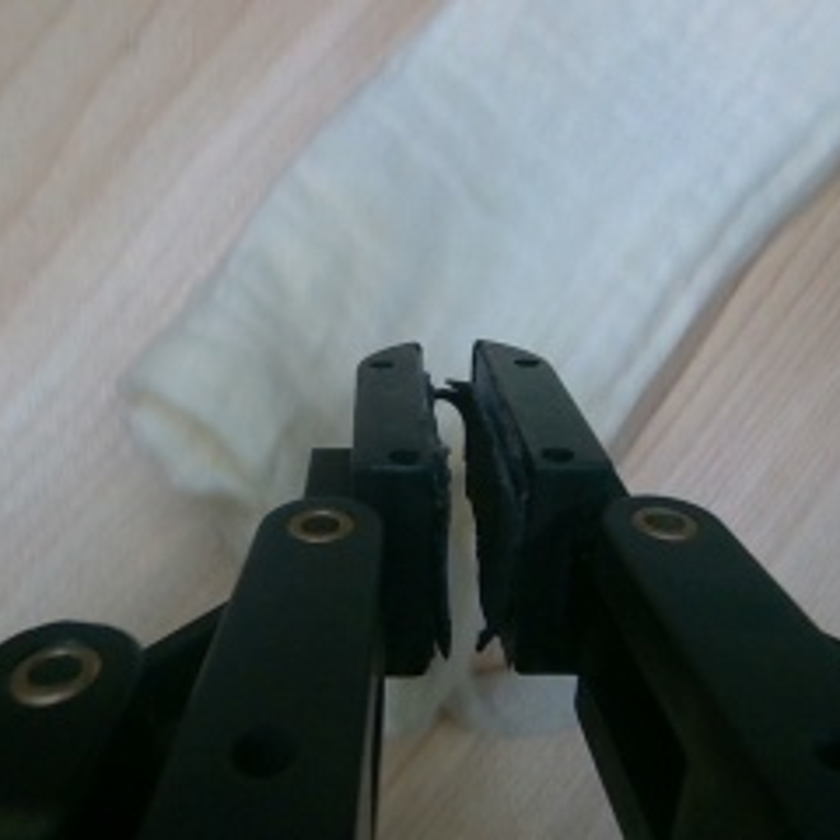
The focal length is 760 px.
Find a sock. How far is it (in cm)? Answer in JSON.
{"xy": [596, 194], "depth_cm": 14.2}
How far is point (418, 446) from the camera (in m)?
0.084
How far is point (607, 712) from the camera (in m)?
0.076
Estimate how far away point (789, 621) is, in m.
0.061
